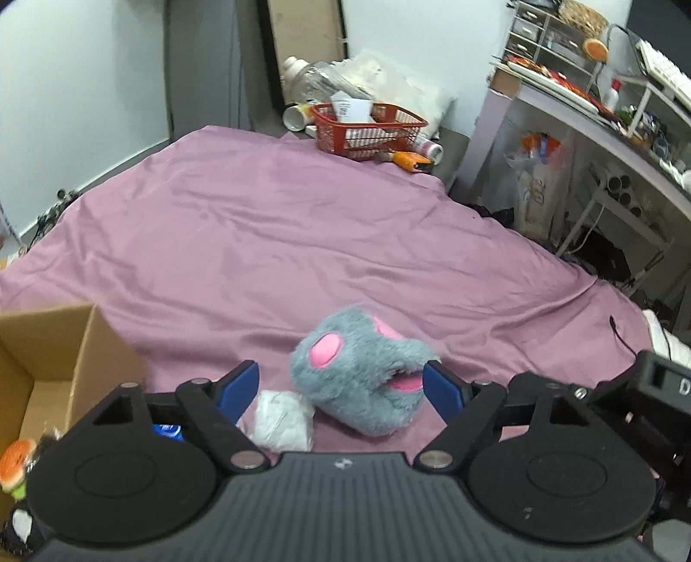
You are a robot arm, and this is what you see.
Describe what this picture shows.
A black robot gripper is in front of a fluffy grey and pink plush item on a surface covered with a purple sheet, with a cardboard box on the left and a cluttered desk on the right.

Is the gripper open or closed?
Open

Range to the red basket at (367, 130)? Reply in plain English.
Maybe 49.0 centimeters.

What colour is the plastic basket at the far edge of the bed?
Red

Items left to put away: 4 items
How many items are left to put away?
There are 4 items left to put away.

